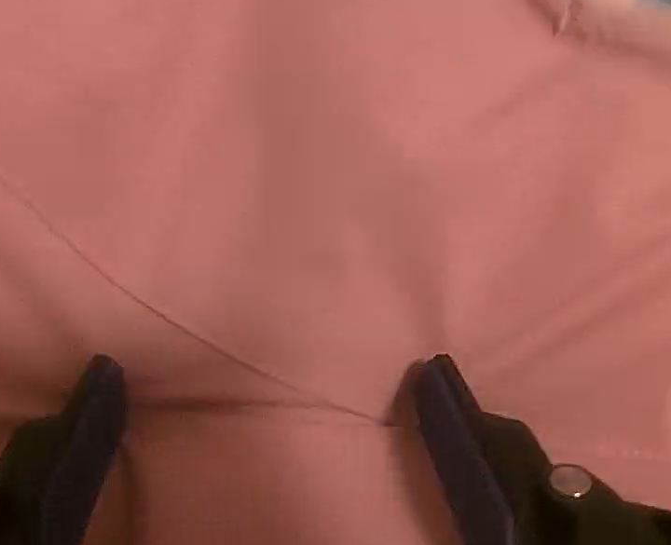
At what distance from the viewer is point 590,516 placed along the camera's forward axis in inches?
2.95

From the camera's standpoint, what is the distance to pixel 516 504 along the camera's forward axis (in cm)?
8.1

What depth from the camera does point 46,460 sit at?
0.257 feet

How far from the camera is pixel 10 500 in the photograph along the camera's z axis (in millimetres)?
70

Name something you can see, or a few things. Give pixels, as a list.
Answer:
- pink fabric [270, 92]

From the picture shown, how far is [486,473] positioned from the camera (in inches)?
3.52

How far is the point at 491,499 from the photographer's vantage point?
8.4 centimetres

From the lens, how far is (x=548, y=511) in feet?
0.259
